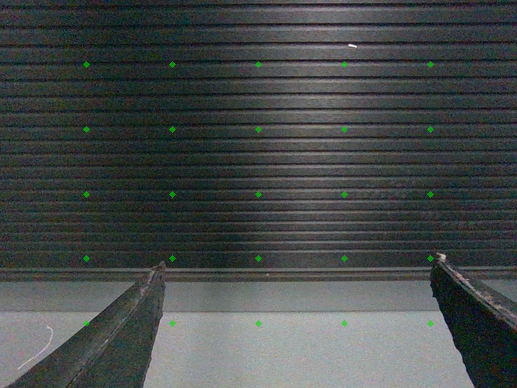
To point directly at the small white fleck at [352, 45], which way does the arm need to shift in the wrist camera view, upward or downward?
Head up to aim at the small white fleck at [352, 45].
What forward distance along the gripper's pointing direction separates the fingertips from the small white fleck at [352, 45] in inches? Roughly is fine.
Approx. 16 in.
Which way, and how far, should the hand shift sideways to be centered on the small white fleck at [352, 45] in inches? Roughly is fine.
Looks like 4 in to the right.
